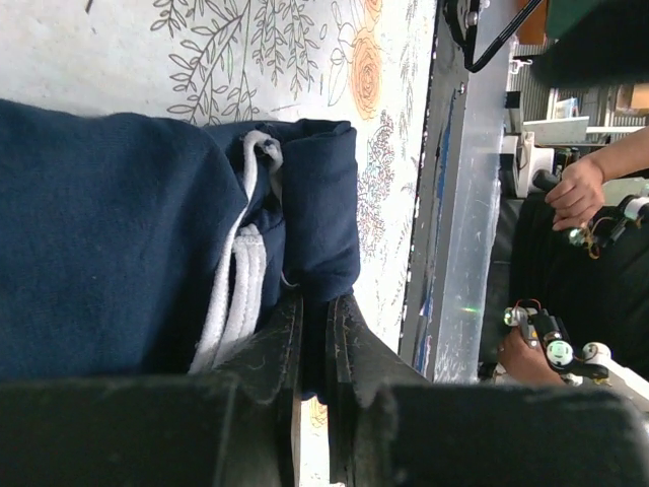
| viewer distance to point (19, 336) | 6.7 cm |
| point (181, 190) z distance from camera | 8.7 cm |
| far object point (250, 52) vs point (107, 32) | point (250, 52) |
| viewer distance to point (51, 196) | 6.7 cm |
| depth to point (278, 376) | 7.6 cm |
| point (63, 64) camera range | 7.9 cm |
